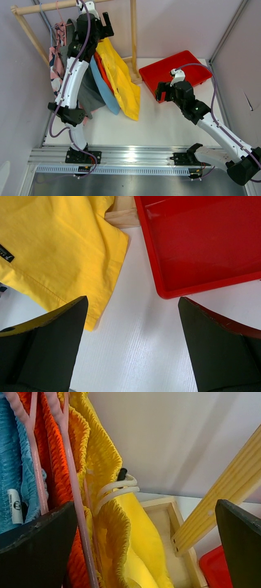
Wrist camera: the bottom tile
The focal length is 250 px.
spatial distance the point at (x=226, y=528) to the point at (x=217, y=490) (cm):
25
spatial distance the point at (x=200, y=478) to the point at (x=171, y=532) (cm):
15
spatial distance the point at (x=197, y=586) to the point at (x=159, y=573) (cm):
10
